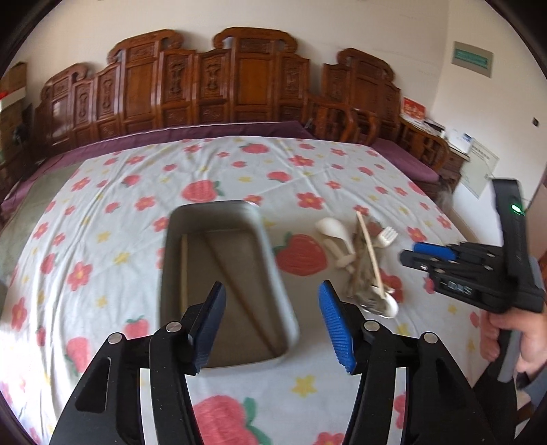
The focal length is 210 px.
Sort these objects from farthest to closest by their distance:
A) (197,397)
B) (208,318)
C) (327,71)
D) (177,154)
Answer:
(327,71) > (177,154) > (197,397) > (208,318)

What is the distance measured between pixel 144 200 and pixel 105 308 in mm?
226

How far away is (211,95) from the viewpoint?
3.302 ft

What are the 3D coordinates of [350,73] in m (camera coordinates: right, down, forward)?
(0.536, -1.097, 1.070)

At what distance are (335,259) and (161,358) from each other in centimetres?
27.8

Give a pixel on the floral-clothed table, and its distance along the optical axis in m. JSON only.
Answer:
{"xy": [307, 164], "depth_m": 0.524}

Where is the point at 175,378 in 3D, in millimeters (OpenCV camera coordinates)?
(-31, 45, 49)

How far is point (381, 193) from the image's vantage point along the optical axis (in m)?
0.47

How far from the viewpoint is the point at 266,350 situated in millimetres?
200

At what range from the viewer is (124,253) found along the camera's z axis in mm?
260

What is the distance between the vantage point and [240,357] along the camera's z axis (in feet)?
0.62

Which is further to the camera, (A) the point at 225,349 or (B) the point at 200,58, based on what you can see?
(B) the point at 200,58

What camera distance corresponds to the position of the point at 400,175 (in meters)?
0.59

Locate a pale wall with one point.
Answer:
[427,30]

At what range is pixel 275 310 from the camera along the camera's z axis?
235 millimetres

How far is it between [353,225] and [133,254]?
372 mm

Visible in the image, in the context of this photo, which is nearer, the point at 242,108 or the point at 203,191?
the point at 203,191

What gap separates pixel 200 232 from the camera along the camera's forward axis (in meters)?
0.30

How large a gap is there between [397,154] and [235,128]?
956 millimetres
